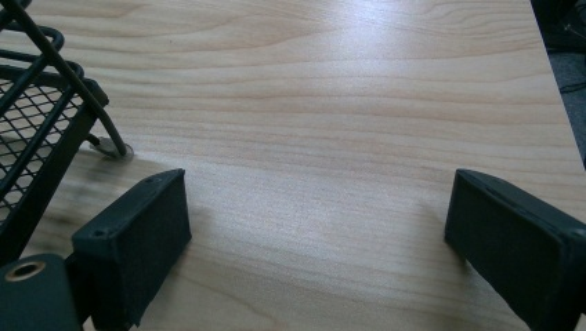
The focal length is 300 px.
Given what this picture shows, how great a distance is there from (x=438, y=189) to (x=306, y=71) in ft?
0.31

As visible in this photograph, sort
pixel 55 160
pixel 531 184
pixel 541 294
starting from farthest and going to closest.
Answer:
pixel 531 184
pixel 55 160
pixel 541 294

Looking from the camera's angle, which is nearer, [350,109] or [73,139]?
[73,139]

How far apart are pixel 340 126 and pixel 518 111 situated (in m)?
0.09

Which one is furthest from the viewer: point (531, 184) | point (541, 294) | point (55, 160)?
point (531, 184)

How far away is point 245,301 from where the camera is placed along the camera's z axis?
0.380ft

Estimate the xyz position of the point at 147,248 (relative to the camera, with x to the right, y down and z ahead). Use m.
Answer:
(-0.035, 0.020, 0.073)

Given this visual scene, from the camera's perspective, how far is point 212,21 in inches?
7.54

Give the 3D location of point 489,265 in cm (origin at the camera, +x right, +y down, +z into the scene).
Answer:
(5.2, 2.7, 7.9)

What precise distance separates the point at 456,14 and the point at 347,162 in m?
0.13

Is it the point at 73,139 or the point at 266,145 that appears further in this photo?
the point at 266,145

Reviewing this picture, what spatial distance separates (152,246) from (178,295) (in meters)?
0.03

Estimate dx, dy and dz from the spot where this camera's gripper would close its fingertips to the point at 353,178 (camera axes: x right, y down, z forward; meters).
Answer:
(0.019, 0.000, 0.026)

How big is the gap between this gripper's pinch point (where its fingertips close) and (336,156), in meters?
0.04

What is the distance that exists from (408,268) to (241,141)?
94 mm

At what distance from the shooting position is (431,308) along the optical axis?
113 millimetres

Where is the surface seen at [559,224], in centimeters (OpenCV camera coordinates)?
(5.5, 1.2, 6.2)

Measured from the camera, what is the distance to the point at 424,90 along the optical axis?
6.30 inches

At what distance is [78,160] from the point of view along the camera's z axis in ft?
0.48

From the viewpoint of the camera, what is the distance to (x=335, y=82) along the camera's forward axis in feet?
0.54

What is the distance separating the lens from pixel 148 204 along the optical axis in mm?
74

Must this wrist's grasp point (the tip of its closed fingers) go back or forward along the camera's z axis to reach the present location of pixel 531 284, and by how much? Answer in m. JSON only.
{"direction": "back", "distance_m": 0.047}

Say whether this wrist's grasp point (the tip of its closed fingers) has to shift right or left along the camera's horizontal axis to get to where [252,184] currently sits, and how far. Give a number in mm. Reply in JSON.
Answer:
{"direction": "left", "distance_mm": 27}

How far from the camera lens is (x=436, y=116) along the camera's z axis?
152mm

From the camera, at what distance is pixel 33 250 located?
12.7 cm

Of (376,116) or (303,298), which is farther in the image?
(376,116)

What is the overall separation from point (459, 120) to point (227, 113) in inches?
4.66
